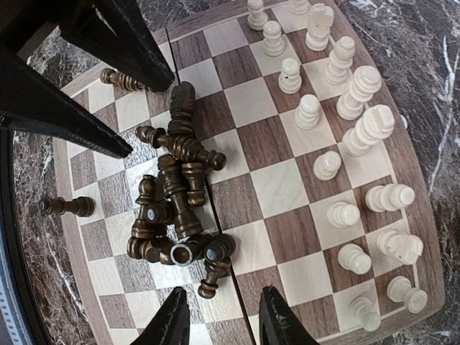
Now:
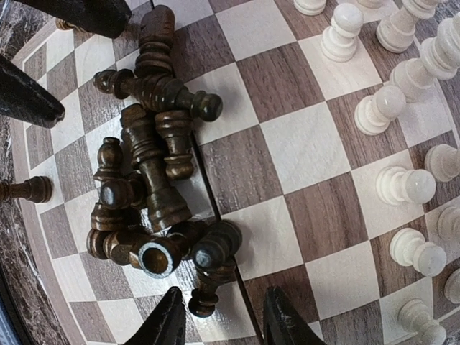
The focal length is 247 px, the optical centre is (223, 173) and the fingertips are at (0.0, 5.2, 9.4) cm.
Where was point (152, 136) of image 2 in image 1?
[179, 177]
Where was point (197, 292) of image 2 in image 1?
[204, 282]
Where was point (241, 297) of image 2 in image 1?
[233, 287]
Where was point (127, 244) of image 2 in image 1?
[158, 248]
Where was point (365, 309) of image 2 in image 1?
[322, 301]
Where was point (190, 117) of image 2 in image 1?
[204, 166]
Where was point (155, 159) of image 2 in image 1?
[181, 193]
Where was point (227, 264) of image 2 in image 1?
[225, 262]
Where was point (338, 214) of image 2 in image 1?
[300, 232]
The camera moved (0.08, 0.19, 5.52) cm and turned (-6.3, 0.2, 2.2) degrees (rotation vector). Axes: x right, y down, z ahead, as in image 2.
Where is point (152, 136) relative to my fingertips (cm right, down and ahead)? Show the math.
Same point in image 1: (179, 177)
Lens distortion: small
Without the rotation = (179, 177) rotated by (6.3, -0.2, -2.2) degrees = (178, 151)
Disparity in x = 178 - 152 = 26 px
Pixels from centre = 178 - 223 = -45 px
Depth = (focal length · move right - pixels from centre · move ahead) / disparity = (247 · 0.08 - (-45) · 5.52) / 26 = (19.76 - (-248.4)) / 26 = 268.16 / 26 = 10.3 cm
Right of the camera ≈ -3.1 cm
Down from the camera ≈ -1.6 cm
From the fingertips = (right, down, depth) - fingertips = (-3.1, -1.6, 10.3) - (0.0, 5.2, 9.4) = (-3.1, -6.8, 0.9) cm
Would the fingertips close on that exact spot? no
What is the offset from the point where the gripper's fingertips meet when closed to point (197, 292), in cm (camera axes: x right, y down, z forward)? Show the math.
Same point in image 1: (204, 282)
Lens distortion: noticeable, but triangulation still works here
Without the rotation = (204, 282) rotated by (6.3, -0.2, -2.2) degrees = (207, 252)
Disparity in y = 252 - 292 = -40 px
Pixels from centre = 252 - 173 = 79 px
Depth = (focal length · move down - pixels from centre · move ahead) / disparity = (247 · 0.19 - 79 · 5.52) / (-40) = (46.93 - 436.08) / (-40) = -389.15 / (-40) = 9.7 cm
Right of the camera ≈ -1.1 cm
Down from the camera ≈ 5.1 cm
From the fingertips = (right, down, depth) - fingertips = (-1.1, 5.1, 9.7) - (0.0, 5.2, 9.4) = (-1.1, -0.1, 0.3) cm
Would the fingertips close on that exact spot? yes
